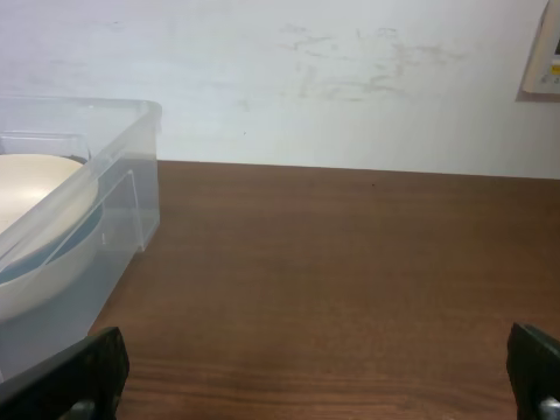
Q1. Which one is closer up, point (132, 337) or point (519, 78)?
A: point (519, 78) B: point (132, 337)
A1. B

Q2. Report the depth value at point (504, 63).
A: 23.7 cm B: 50.9 cm C: 11.1 cm
A2. B

Q3. So how far away from us is point (281, 97) in this picture?
A: 56.8 cm B: 38.5 cm
A3. A

Q4. In this picture, how far from the camera is point (71, 287)?
A: 28.0 cm B: 61.2 cm C: 133.8 cm D: 292.4 cm
A4. A

